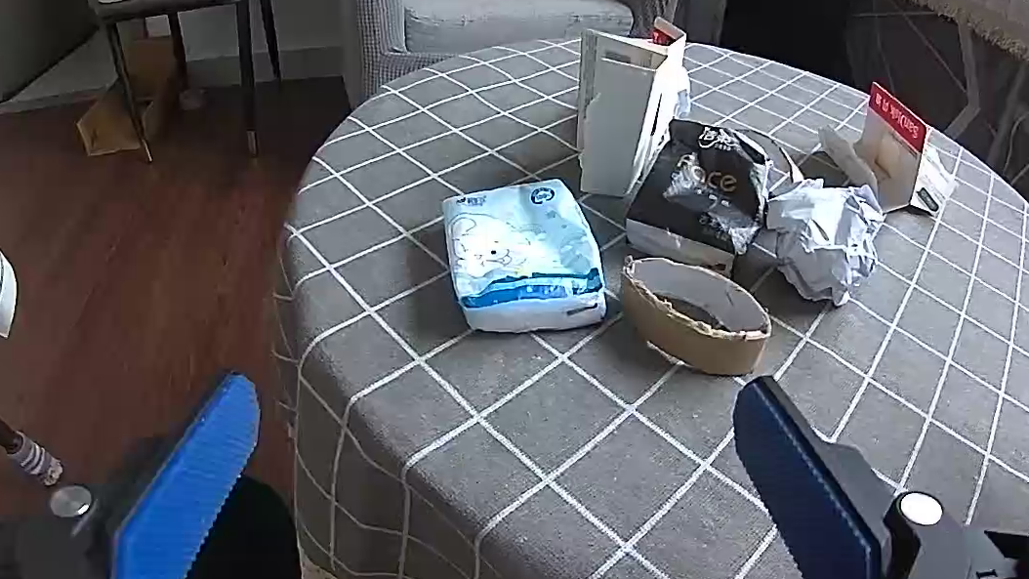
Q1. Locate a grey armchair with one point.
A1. (513,20)

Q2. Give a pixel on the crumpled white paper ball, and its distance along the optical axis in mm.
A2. (827,231), 223 mm

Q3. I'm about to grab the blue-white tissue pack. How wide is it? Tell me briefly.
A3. The breadth of the blue-white tissue pack is about 59 mm.

